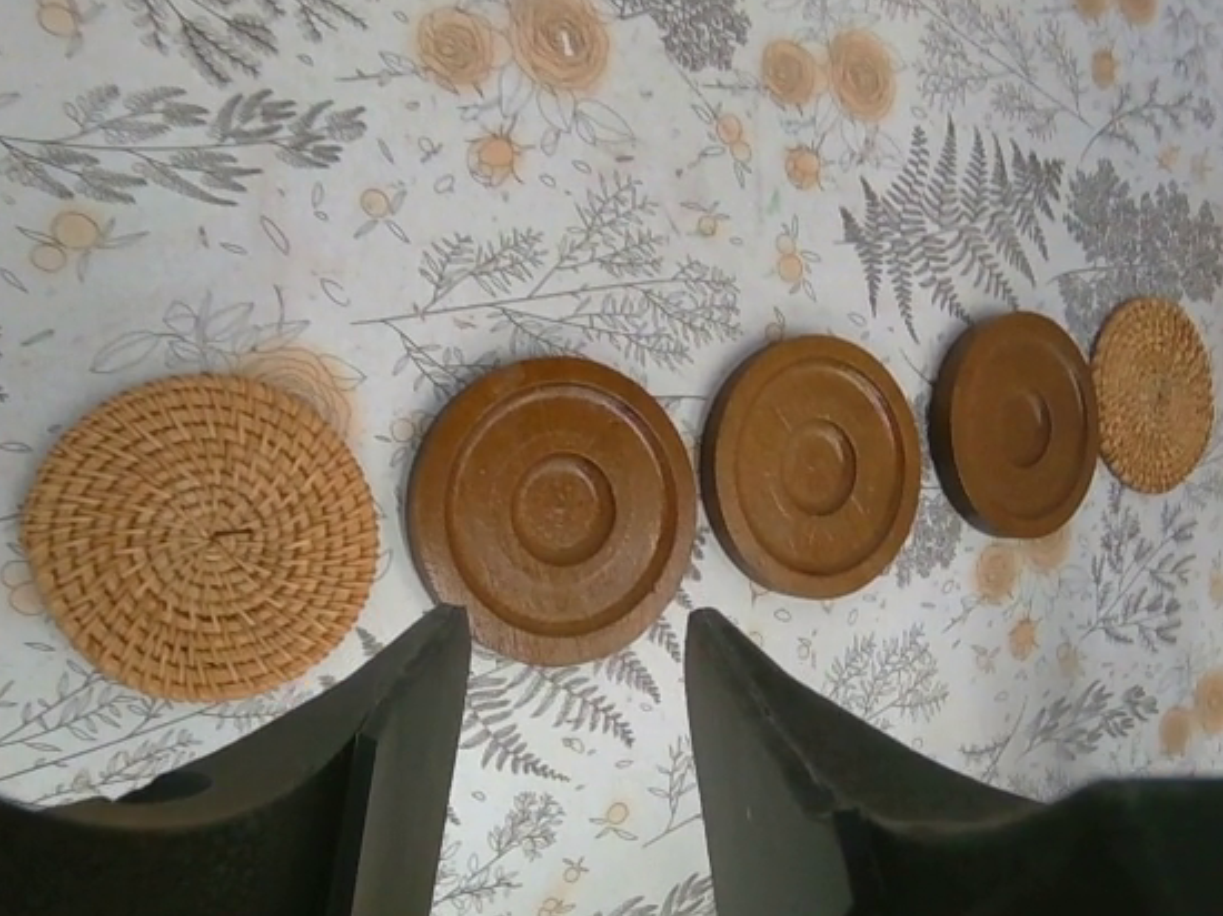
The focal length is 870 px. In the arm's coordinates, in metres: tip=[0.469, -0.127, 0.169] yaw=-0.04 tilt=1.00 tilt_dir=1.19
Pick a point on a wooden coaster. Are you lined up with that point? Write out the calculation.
Wooden coaster: pixel (552, 512)
Where the gripper would land if lowered straight down: (371, 586)
Offset right in the picture ≈ 0.063 m
Offset up in the picture ≈ 0.026 m
Picture right, in the arm's axes = (cos(yaw), sin(yaw)) = (cos(-0.04), sin(-0.04)) = (0.999, -0.040)
Picture up, in the arm's axes = (-sin(yaw), cos(yaw)) = (0.040, 0.999)
Move = offset right × picture right + offset up × picture up = 0.063 × (0.999, -0.040) + 0.026 × (0.040, 0.999) = (0.064, 0.023) m
Target = tip + move = (0.469, -0.127) + (0.064, 0.023) = (0.533, -0.104) m
Distance to move = √(0.064² + 0.023²) = 0.068 m
Lined up (within 0.02 m)? 0.068 ≥ 0.02, so no
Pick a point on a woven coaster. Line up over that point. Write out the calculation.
Woven coaster: pixel (201, 519)
Where the gripper would land if lowered straight down: (371, 586)
Offset right in the picture ≈ -0.052 m
Offset up in the picture ≈ 0.021 m
Picture right, in the arm's axes = (cos(yaw), sin(yaw)) = (cos(-0.04), sin(-0.04)) = (0.999, -0.040)
Picture up, in the arm's axes = (-sin(yaw), cos(yaw)) = (0.040, 0.999)
Move = offset right × picture right + offset up × picture up = -0.052 × (0.999, -0.040) + 0.021 × (0.040, 0.999) = (-0.051, 0.023) m
Target = tip + move = (0.469, -0.127) + (-0.051, 0.023) = (0.418, -0.104) m
Distance to move = √((-0.051)² + 0.023²) = 0.056 m
Already lined up (within 0.02 m)? 0.056 ≥ 0.02, so no
